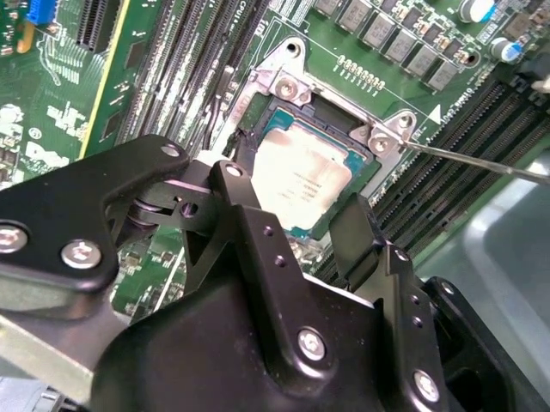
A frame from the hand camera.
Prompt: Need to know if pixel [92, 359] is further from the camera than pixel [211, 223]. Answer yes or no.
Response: no

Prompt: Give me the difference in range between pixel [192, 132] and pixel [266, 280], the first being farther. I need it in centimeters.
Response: Just about 7.6 cm.

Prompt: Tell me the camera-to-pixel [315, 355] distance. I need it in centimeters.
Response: 6.3 cm.

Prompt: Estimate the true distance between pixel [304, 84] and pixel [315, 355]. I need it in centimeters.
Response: Straight line: 10.5 cm.

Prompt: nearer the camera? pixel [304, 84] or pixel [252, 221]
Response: pixel [252, 221]

